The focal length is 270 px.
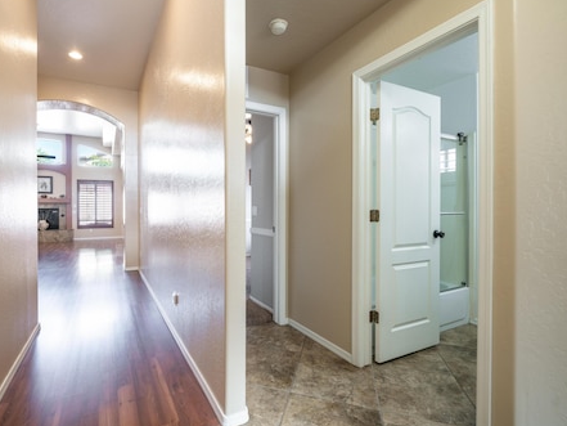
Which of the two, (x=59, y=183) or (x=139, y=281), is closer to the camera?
(x=139, y=281)

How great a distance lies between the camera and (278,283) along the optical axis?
2830 mm

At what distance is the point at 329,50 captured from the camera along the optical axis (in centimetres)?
238

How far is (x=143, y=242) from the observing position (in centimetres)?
399

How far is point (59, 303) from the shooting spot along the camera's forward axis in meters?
2.88

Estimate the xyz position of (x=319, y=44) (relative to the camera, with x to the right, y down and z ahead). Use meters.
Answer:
(0.28, -1.44, 2.38)

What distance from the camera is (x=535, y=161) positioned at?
4.42 ft

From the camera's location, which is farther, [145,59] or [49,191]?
[49,191]

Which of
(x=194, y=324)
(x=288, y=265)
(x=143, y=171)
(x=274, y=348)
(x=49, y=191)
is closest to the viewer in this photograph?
(x=194, y=324)

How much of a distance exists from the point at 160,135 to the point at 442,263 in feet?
10.7

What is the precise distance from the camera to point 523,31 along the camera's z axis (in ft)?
4.46

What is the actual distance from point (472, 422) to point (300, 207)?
1.82 meters

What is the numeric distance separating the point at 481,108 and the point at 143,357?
2.66 metres

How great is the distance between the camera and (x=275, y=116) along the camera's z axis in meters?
2.82

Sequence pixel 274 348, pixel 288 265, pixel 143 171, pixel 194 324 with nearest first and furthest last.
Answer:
pixel 194 324, pixel 274 348, pixel 288 265, pixel 143 171

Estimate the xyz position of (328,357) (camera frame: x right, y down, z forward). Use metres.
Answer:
(0.33, 1.15, 2.25)

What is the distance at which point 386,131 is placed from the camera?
2.17 metres

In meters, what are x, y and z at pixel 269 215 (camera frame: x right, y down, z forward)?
(-0.19, 0.03, 3.11)

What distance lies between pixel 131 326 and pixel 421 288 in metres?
2.59

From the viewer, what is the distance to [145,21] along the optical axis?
2643 millimetres

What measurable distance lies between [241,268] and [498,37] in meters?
1.66

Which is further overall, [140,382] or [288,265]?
[288,265]

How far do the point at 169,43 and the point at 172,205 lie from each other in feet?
4.72
